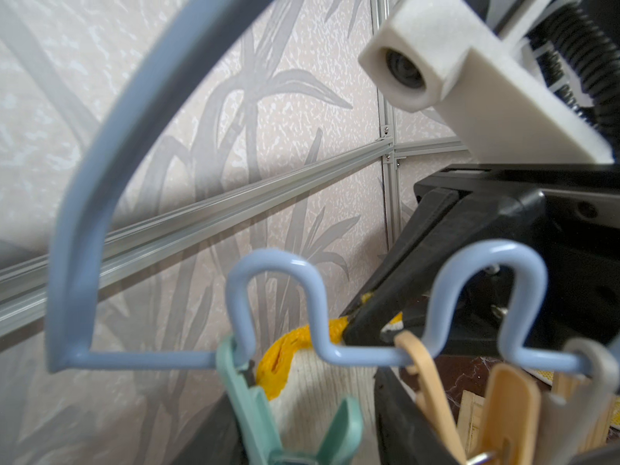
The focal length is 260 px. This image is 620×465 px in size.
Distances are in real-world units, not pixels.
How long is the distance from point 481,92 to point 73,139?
272 millimetres

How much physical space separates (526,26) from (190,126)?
0.929 ft

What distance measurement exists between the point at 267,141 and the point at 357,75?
31.7cm

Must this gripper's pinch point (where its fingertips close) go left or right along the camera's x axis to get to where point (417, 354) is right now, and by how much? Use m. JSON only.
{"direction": "right", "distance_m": 0.031}

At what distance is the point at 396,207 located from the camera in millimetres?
721

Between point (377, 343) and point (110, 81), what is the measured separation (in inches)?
11.02

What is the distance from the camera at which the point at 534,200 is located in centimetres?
9.0

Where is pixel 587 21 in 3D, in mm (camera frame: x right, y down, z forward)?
(95, -68, 87)

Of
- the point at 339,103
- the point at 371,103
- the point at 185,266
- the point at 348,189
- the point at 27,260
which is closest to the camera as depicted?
the point at 27,260

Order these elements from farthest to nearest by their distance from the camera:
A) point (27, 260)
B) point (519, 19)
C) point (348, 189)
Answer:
point (348, 189) → point (27, 260) → point (519, 19)

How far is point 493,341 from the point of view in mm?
106

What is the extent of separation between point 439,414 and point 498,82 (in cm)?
9.6

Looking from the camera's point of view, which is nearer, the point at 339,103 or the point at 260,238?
the point at 260,238

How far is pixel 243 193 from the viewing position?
28.9 cm

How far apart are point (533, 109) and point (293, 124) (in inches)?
14.26

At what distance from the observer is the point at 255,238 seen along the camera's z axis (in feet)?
1.193

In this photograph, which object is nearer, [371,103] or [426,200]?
[426,200]

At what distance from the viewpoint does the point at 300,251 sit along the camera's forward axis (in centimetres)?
44.9

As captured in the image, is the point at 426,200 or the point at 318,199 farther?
the point at 318,199

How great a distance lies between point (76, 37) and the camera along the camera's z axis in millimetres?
204

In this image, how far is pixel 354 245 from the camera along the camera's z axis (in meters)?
0.609

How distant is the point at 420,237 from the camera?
0.115m

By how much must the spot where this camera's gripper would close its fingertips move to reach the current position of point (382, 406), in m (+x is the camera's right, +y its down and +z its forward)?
(0.021, 0.000, -0.015)

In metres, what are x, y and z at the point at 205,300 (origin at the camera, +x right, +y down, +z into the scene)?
(-0.122, 0.074, 0.307)

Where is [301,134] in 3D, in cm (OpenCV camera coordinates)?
(-1.4, -15.2, 43.0)

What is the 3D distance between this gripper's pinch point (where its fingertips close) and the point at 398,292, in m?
0.045

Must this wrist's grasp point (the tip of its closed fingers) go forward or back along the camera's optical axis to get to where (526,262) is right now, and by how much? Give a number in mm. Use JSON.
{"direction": "back", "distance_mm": 21}
